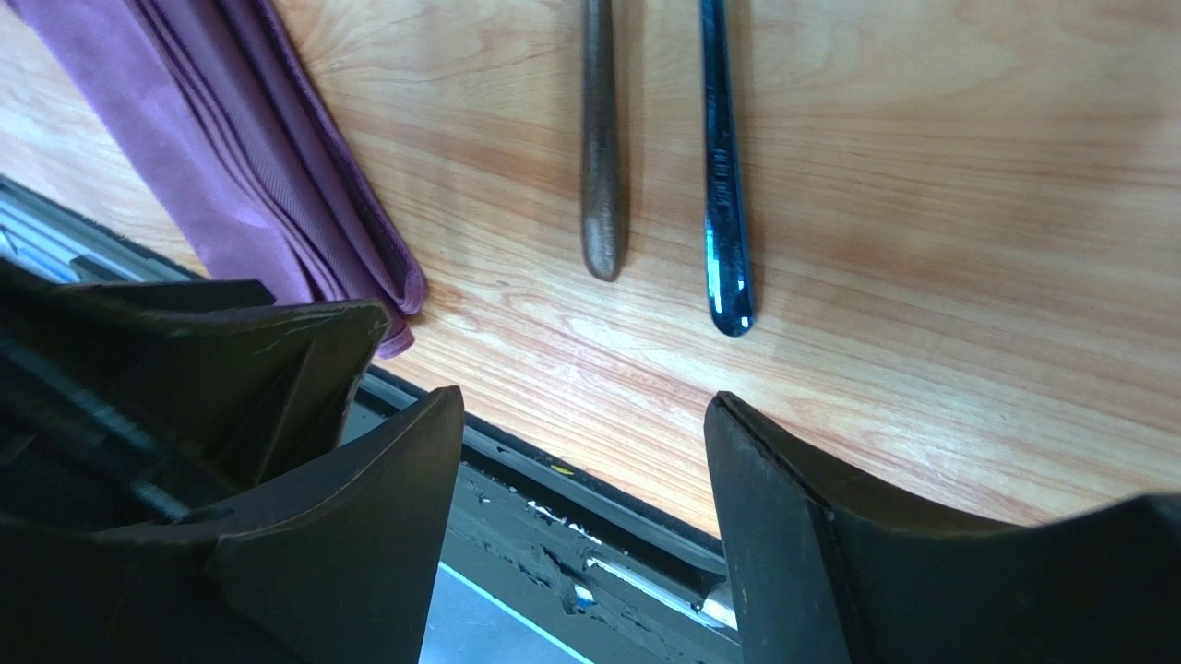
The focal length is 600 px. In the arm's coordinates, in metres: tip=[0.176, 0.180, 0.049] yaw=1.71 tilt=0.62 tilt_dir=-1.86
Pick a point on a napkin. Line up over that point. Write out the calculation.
Napkin: pixel (264, 153)
Spot straight below the gripper: (655, 320)
Gap right in the image ≈ -0.172 m
Gap up in the image ≈ 0.020 m
Image right, in the arm's axes = (cos(yaw), sin(yaw)) = (cos(1.71), sin(1.71)) = (-0.139, 0.990)
Image up, in the arm's axes = (-sin(yaw), cos(yaw)) = (-0.990, -0.139)
Move = gap right * image right + gap up * image up = -0.172 * (-0.139, 0.990) + 0.020 * (-0.990, -0.139) = (0.004, -0.173) m
New position = tip + move = (0.176, 0.180) + (0.004, -0.173) = (0.180, 0.007) m
Distance to move = sqrt(0.004^2 + (-0.173)^2) = 0.173 m
Lined up before moving (within 0.02 m)? 0.173 >= 0.02, so no
